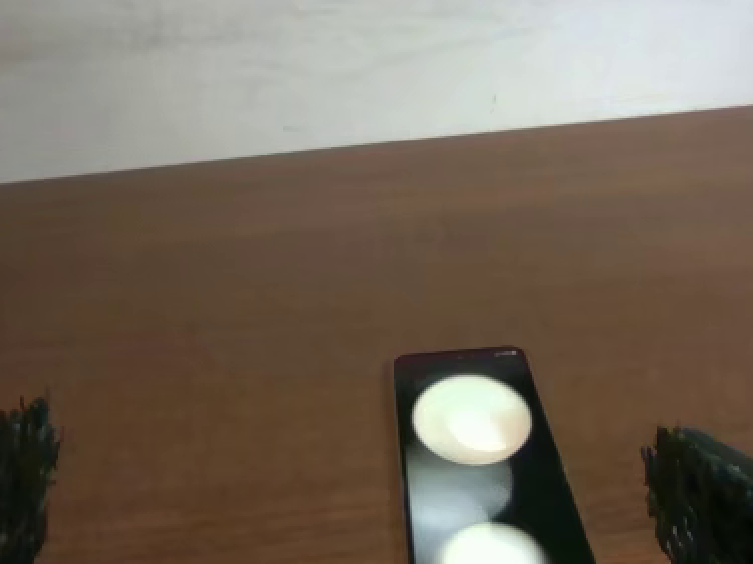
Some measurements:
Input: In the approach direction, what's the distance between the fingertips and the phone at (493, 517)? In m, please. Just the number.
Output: 0.117
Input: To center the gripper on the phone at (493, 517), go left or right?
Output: right
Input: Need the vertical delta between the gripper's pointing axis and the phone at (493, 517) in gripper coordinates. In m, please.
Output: 0.153 down
